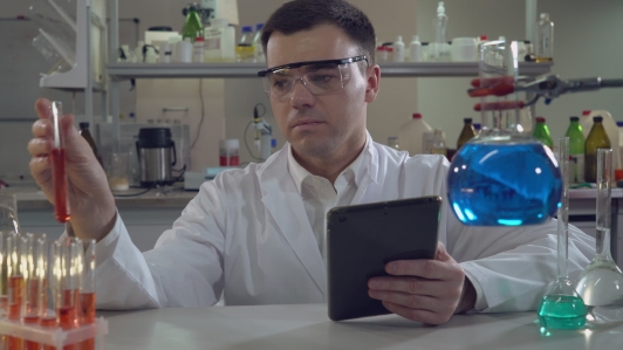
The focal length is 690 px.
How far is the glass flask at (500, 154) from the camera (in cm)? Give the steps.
Endpoints: (504, 40), (504, 225)
Real size ≈ 21.4 cm
Apparent size = 225 − 40 = 185 px
Distance from the camera = focal length × real size ÷ apparent size = 690 × 21.4 ÷ 185 = 79.8 cm
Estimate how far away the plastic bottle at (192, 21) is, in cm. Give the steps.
Endpoints: (192, 5), (192, 42)
Real size ≈ 19.4 cm
Apparent size = 42 − 5 = 37 px
Distance from the camera = focal length × real size ÷ apparent size = 690 × 19.4 ÷ 37 = 361.8 cm
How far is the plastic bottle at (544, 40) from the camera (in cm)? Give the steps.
Endpoints: (544, 12), (544, 62)
Real size ≈ 24.8 cm
Apparent size = 62 − 12 = 50 px
Distance from the camera = focal length × real size ÷ apparent size = 690 × 24.8 ÷ 50 = 342.2 cm
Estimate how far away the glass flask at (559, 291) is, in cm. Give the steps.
Endpoints: (567, 136), (545, 327)
Real size ≈ 29.9 cm
Apparent size = √((567 − 545)² + (327 − 136)²) = 192 px
Distance from the camera = focal length × real size ÷ apparent size = 690 × 29.9 ÷ 192 = 107.5 cm
